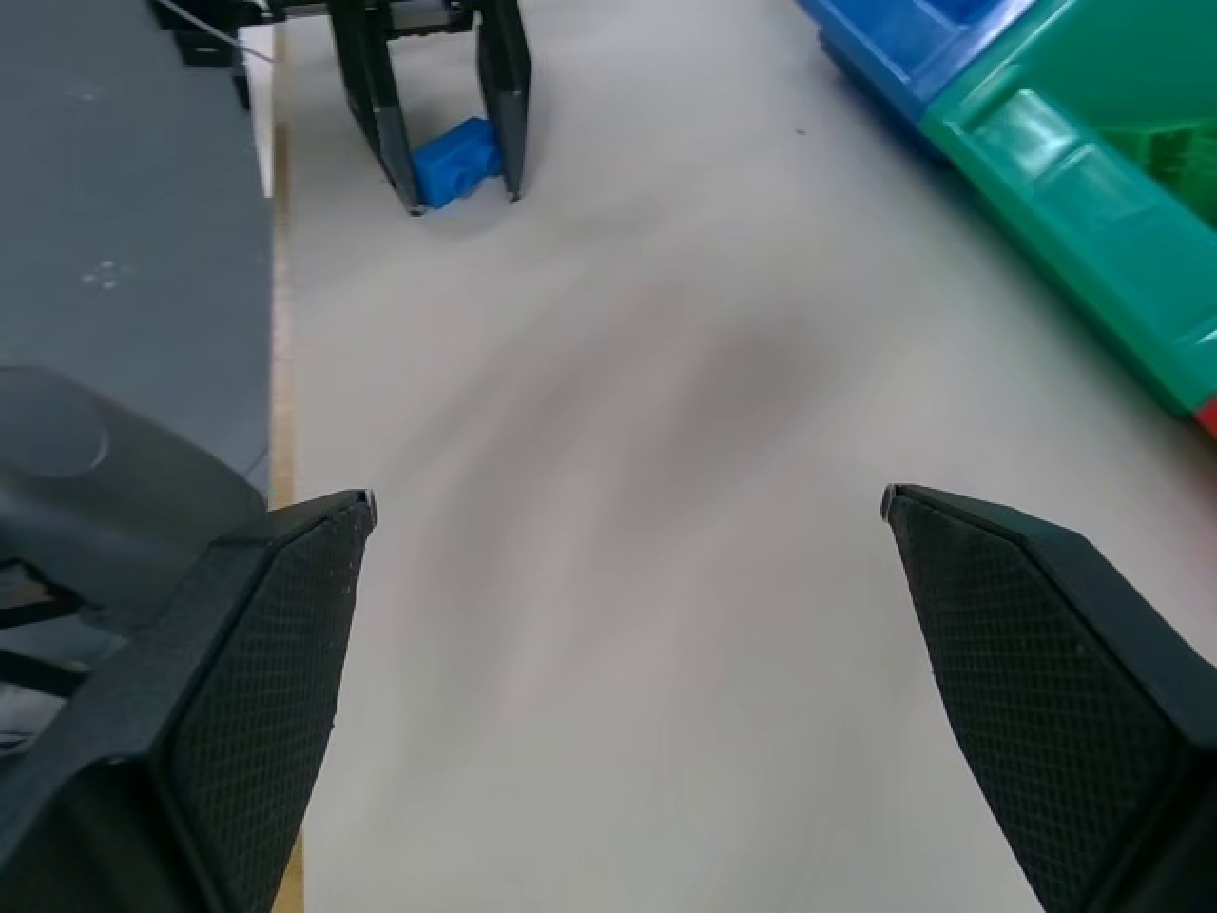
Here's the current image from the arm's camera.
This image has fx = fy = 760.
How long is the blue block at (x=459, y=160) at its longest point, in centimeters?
2.9 cm.

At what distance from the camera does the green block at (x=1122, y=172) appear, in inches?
7.5 in.

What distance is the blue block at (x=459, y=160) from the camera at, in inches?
9.3 in.

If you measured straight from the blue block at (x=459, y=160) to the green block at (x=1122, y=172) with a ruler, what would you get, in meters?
0.185 m.

